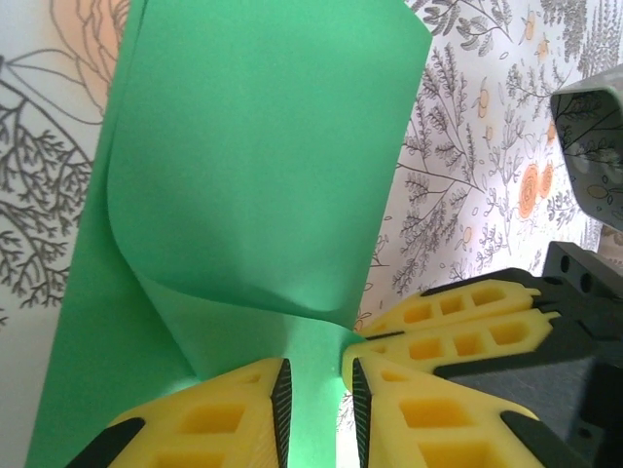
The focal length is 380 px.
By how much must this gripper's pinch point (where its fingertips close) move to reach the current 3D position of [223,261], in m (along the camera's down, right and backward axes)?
(-0.027, -0.025, -0.003)

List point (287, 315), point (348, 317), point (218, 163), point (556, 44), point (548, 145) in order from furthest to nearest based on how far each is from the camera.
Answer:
1. point (548, 145)
2. point (556, 44)
3. point (348, 317)
4. point (287, 315)
5. point (218, 163)

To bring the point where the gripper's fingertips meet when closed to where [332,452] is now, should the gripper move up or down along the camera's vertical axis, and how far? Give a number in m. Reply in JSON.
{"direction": "down", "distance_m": 0.046}

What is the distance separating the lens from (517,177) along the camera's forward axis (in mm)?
243

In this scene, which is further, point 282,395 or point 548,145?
point 548,145

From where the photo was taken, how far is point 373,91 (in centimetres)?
12.6

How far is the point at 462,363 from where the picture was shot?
101 mm

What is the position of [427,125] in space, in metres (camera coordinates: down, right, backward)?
(-0.045, 0.046, -0.155)

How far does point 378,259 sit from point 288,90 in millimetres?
74

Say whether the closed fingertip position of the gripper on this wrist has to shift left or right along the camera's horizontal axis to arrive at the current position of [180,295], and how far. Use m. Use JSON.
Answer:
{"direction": "left", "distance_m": 0.033}

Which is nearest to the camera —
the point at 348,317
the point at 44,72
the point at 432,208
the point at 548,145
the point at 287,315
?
the point at 44,72

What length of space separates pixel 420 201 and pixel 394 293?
0.134 ft

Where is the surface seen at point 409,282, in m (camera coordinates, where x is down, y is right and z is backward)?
(0.021, 0.042, -0.168)

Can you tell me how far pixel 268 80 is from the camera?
0.318 ft

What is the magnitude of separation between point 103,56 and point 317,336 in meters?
0.09

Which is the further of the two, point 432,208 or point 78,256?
point 432,208

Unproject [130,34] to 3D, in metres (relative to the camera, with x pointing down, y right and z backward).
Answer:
(-0.039, -0.036, -0.073)

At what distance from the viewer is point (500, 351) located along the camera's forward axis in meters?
0.10

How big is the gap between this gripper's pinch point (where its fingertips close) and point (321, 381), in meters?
0.03

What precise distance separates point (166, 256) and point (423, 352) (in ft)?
0.27

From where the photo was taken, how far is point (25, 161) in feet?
0.21

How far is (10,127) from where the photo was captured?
0.06 meters

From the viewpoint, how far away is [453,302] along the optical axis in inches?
5.26

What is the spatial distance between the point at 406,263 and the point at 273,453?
4.05 inches

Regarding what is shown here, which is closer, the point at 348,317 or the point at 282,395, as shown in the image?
the point at 282,395

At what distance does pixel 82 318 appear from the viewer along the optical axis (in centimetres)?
7.6
